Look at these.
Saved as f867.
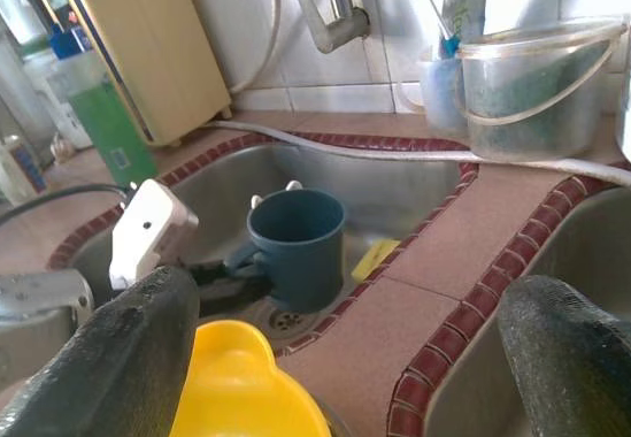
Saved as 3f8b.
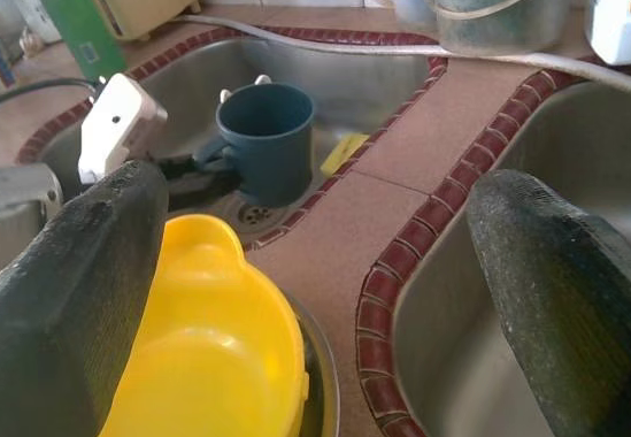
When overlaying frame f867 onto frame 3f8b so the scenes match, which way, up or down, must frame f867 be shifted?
Up

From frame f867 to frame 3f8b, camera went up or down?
Down

